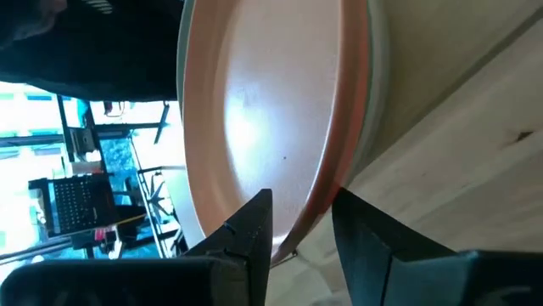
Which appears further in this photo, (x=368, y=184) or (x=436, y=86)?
(x=368, y=184)

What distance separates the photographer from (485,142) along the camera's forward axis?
23.0 centimetres

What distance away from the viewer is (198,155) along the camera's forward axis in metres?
0.217

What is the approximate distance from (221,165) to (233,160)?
1.5 cm

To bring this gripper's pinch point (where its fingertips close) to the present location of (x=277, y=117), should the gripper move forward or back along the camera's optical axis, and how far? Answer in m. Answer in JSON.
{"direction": "forward", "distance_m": 0.047}

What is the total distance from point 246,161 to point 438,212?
202mm

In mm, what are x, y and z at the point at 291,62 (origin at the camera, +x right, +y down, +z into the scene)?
(7, -48, 146)

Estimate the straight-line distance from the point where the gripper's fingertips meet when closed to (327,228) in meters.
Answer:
0.284

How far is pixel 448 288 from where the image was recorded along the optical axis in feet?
0.142

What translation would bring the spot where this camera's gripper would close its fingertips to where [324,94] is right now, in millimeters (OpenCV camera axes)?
(11, -45, 14)

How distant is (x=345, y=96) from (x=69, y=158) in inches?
117.24

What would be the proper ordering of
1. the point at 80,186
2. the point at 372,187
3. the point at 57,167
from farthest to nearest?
1. the point at 57,167
2. the point at 80,186
3. the point at 372,187

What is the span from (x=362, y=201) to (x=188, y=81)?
0.183 metres

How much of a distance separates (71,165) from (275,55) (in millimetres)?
2807

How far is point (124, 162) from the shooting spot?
324.0cm

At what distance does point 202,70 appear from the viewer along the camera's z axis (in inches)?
8.63

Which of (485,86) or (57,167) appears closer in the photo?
(485,86)

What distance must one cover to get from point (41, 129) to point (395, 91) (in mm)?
3746

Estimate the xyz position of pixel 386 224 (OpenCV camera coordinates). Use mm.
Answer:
(29, 19, 73)

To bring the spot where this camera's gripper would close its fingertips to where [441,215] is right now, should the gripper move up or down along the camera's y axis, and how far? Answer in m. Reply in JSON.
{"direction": "down", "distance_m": 0.041}

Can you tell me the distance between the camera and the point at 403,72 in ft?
0.416

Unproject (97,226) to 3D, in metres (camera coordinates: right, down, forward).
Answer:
(-1.426, 0.577, 2.165)

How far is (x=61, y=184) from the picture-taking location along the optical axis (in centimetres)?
213.7

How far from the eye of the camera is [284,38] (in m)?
0.150

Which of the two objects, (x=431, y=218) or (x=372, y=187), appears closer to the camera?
(x=431, y=218)

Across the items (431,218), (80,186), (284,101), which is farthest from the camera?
(80,186)

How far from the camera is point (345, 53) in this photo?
8.5 cm
